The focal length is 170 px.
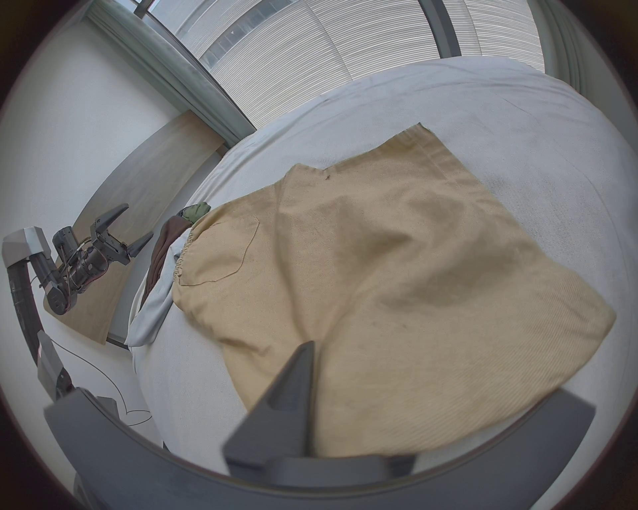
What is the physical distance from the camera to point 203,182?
85.5 centimetres

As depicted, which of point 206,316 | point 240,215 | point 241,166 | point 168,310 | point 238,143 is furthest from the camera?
point 238,143

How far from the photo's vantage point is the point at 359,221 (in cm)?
13.8

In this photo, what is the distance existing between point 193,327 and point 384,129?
42.6cm

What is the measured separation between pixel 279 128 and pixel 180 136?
81.5 cm

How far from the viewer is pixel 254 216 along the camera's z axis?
25.0cm

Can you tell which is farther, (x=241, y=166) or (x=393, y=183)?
(x=241, y=166)

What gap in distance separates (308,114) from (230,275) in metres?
0.618

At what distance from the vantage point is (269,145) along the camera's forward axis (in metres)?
0.498

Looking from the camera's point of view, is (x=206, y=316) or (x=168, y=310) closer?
(x=206, y=316)

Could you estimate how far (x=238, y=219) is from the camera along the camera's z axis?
0.266m

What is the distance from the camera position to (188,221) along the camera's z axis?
0.430m

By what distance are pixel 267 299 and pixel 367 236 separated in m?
0.112

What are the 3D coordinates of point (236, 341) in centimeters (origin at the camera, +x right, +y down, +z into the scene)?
(-7.9, 8.3, 14.6)

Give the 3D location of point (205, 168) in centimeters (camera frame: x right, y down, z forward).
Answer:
(-79.3, -61.3, 100.4)

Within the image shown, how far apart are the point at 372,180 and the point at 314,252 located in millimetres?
109

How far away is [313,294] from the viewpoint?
5.19 inches

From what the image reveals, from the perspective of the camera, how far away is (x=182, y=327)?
0.239 m

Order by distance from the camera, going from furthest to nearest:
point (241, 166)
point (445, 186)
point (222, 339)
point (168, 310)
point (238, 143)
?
point (238, 143) > point (241, 166) > point (168, 310) > point (222, 339) > point (445, 186)

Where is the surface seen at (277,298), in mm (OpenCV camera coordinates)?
(-39, 41, 162)

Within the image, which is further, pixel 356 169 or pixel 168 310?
pixel 168 310

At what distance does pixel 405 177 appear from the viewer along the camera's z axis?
0.517 ft

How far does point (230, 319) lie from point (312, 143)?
0.350 metres
